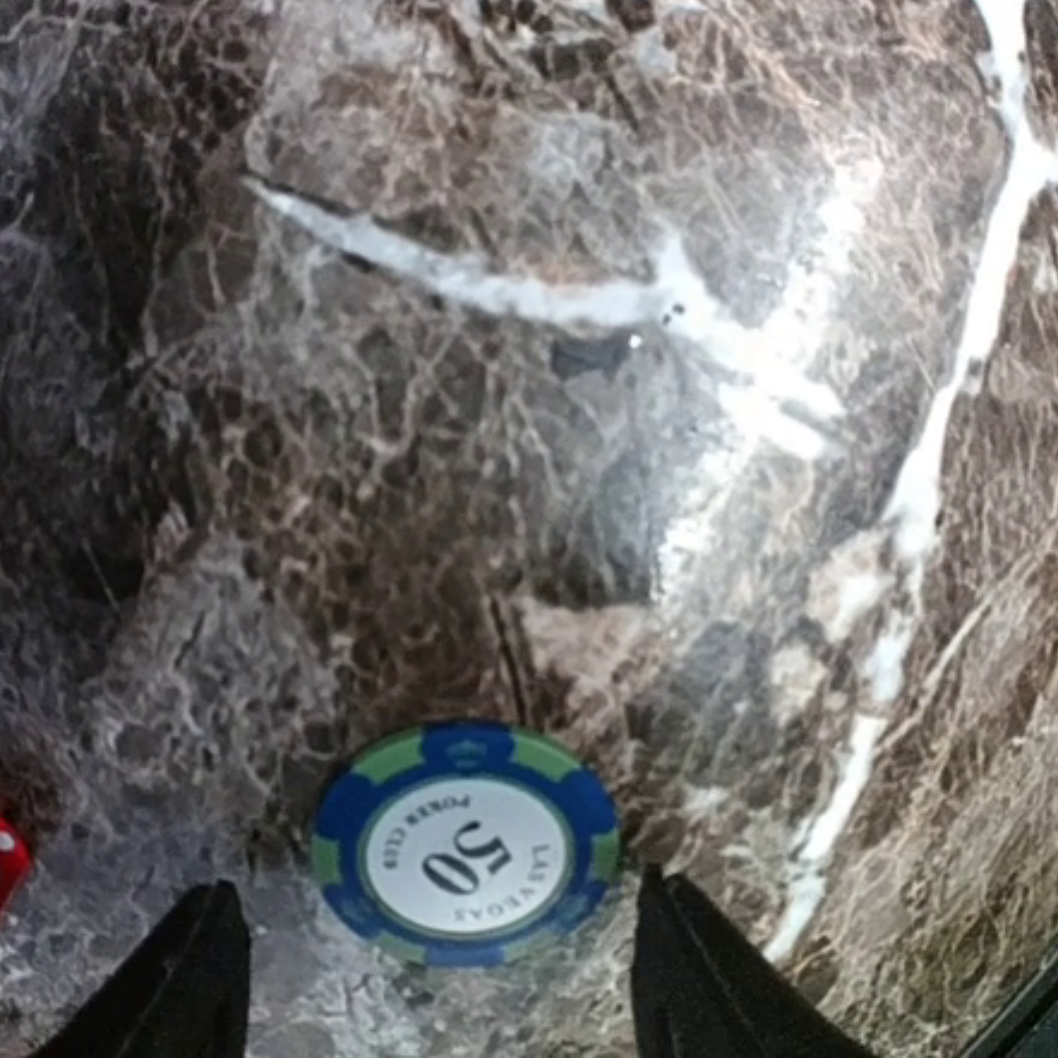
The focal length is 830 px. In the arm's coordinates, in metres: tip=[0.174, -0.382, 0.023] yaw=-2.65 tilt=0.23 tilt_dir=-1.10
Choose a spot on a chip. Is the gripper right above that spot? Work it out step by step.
Chip: at (466, 840)
Spot straight below the gripper: (440, 887)
Error right in the image ≈ 0.003 m
Error up in the image ≈ 0.008 m
Image right, in the arm's axes = (cos(yaw), sin(yaw)) = (cos(-2.65), sin(-2.65)) = (-0.882, -0.472)
Image up, in the arm's axes = (-sin(yaw), cos(yaw)) = (0.472, -0.882)
Move = error right · image right + error up · image up = 0.003 · (-0.882, -0.472) + 0.008 · (0.472, -0.882) = (0.001, -0.008) m
Target = tip + move = (0.174, -0.382) + (0.001, -0.008) = (0.175, -0.390) m
Distance to move = √(0.001² + (-0.008)²) = 0.008 m
Lined up (within 0.02 m)? 0.008 < 0.02, so yes
